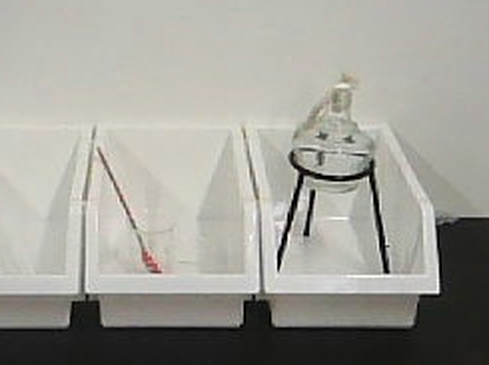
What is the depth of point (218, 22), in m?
0.997
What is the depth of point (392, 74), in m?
1.020
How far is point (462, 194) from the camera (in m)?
1.078
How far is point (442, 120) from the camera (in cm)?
104.0
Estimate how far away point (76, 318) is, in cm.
89.5
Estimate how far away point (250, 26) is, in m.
0.997
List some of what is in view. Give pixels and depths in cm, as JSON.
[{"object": "glass alcohol lamp", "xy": [330, 146], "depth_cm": 93.7}, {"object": "small glass beaker in bin", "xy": [156, 242], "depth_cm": 101.5}]
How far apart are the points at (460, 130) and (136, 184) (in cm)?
35.0
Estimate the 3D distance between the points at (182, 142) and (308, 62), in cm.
15.5
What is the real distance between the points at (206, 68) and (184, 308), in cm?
26.5
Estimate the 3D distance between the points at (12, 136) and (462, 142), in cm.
47.9
